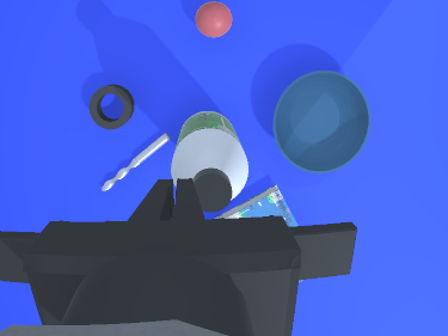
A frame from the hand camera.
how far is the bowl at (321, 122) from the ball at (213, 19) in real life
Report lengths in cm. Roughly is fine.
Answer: 18
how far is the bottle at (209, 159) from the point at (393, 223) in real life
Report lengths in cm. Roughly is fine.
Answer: 34
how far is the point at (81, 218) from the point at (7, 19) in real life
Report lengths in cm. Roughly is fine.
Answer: 27
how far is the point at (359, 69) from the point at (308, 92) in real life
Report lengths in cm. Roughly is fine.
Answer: 7
